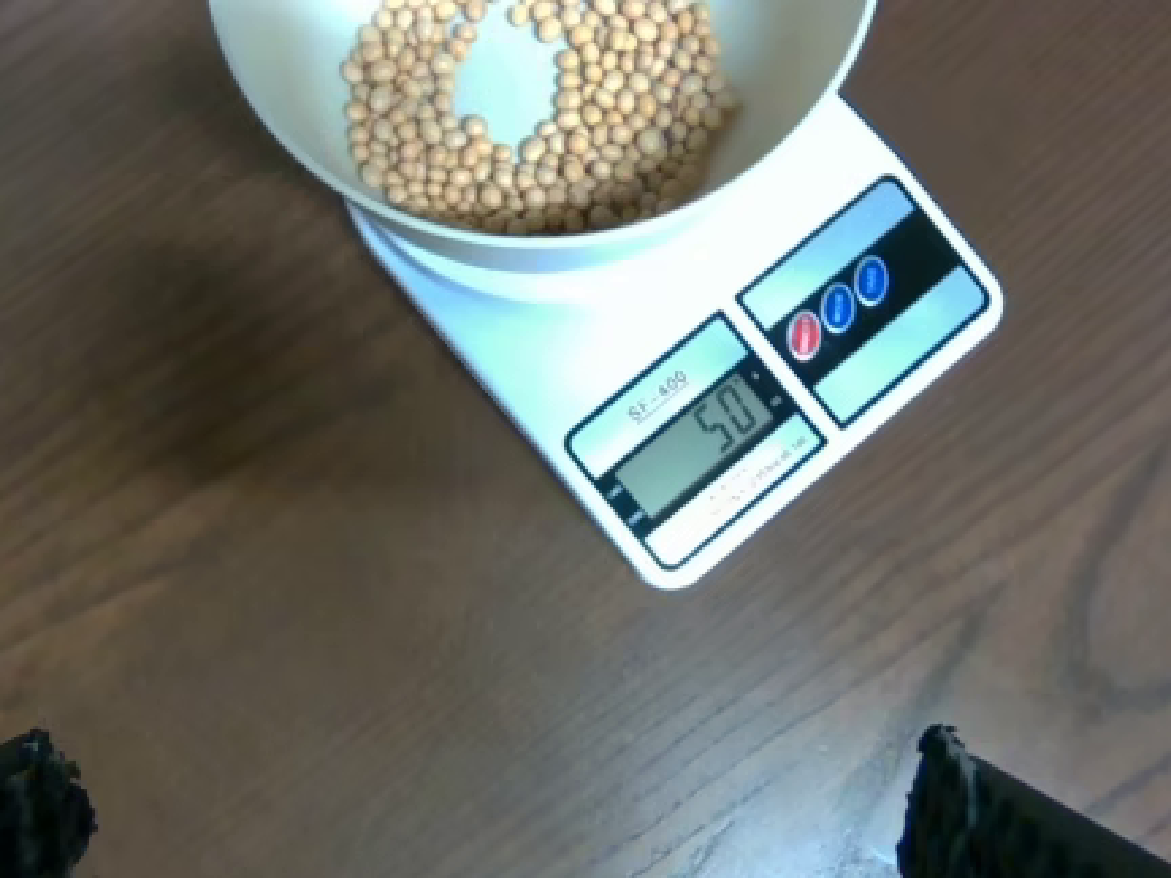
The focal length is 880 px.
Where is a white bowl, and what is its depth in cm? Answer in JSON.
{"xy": [803, 42], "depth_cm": 23.5}
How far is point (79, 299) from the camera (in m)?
0.317
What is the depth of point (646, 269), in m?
0.278
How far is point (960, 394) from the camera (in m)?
0.304
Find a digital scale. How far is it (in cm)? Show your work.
Location: (695, 367)
Edge pixels: (505, 409), (861, 116)
Size in pixels = √((861 − 505)² + (409 − 116)²) = 461 px
Physical size ≈ 15.6 cm
Depth = focal length × physical size / size in pixels = 880 × 15.6 / 461 = 29.8 cm
